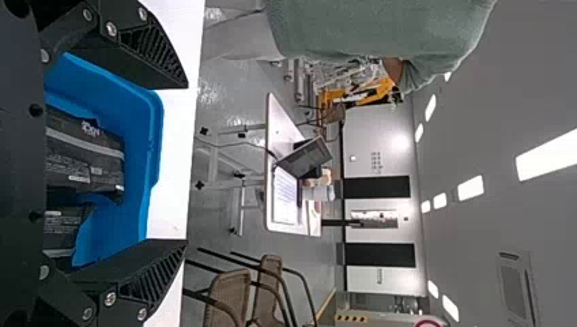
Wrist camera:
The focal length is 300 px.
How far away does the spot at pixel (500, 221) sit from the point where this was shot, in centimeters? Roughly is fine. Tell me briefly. The depth of the spot at pixel (500, 221) is 382 cm.
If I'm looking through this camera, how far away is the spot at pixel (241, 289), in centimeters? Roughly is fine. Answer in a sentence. The spot at pixel (241, 289) lies at roughly 150 cm from the camera.
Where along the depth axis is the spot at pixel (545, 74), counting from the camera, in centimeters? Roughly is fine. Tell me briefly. The spot at pixel (545, 74) sits 282 cm from the camera.
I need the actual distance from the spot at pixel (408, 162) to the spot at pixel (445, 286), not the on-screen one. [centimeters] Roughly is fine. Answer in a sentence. The distance separating the spot at pixel (408, 162) and the spot at pixel (445, 286) is roughly 314 cm.
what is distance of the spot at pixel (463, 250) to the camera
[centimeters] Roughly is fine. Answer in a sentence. The z-distance from the camera to the spot at pixel (463, 250) is 517 cm.
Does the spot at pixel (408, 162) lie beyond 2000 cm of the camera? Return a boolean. false
